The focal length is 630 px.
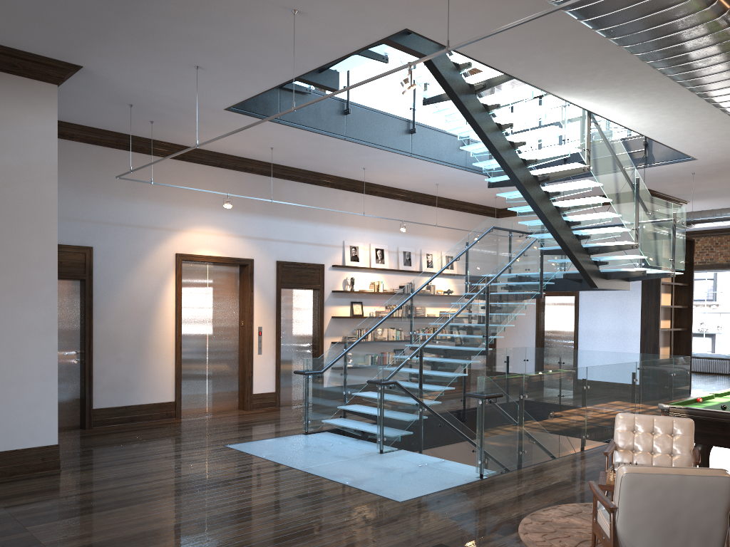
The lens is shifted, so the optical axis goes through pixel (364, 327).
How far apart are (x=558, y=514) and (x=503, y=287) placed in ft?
15.7

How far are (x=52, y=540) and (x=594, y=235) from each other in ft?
26.2

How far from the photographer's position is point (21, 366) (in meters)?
6.66

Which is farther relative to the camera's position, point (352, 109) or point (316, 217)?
point (316, 217)

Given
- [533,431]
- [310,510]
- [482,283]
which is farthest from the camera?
[482,283]

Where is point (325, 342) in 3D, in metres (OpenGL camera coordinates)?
(-0.77, -0.30, -12.36)

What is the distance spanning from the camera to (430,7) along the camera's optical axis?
5.40 meters

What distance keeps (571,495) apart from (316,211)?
7667 millimetres

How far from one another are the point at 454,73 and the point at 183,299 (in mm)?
5753

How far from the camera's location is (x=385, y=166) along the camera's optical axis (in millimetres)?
11326

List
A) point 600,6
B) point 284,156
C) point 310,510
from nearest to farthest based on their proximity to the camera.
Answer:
point 600,6
point 310,510
point 284,156

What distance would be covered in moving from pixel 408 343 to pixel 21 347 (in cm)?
582

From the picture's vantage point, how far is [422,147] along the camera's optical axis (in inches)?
424

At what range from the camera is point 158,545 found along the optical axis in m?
4.77

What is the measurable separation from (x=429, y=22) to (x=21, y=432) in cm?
580

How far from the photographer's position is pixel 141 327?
986 cm

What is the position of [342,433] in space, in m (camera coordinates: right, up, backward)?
(-0.35, -1.63, -9.72)

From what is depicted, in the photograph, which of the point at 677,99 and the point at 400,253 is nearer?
the point at 677,99

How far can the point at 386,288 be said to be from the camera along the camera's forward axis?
1344 centimetres

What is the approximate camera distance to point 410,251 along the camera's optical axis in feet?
45.6

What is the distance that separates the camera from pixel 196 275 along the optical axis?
35.3ft

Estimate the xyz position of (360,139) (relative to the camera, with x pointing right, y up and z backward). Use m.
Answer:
(-0.07, 2.92, -9.81)
